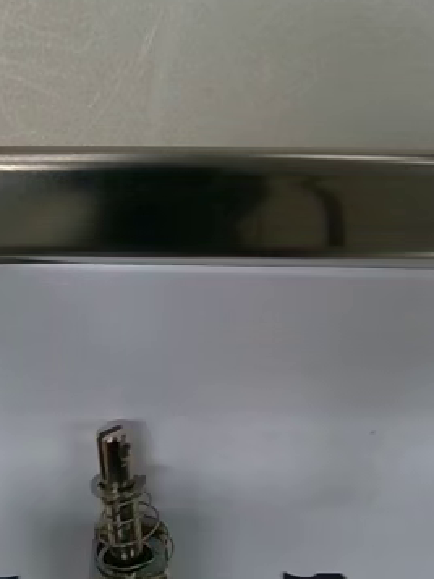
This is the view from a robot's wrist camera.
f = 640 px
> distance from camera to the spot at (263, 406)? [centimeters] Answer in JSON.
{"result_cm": 11.3}
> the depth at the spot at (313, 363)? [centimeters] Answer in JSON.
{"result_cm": 11.1}
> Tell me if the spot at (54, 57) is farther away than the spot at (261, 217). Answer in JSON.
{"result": true}
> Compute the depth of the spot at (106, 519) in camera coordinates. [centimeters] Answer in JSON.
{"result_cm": 10.6}
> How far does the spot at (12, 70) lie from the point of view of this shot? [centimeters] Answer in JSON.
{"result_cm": 9.2}
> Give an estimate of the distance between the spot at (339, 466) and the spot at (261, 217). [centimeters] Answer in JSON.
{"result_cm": 6.4}
